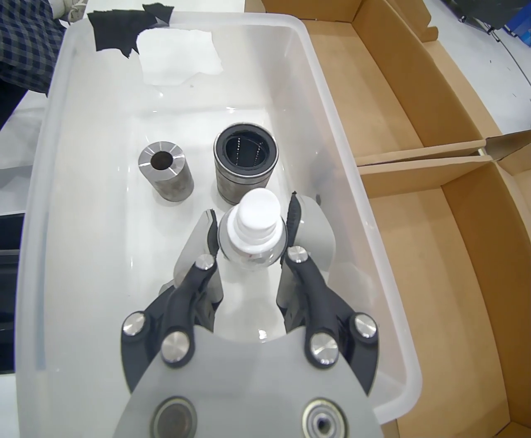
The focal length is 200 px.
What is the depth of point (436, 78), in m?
0.24
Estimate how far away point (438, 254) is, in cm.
22.7
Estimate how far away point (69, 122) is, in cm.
14.1
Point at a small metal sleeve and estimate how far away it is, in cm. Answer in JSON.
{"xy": [165, 170], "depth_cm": 16.2}
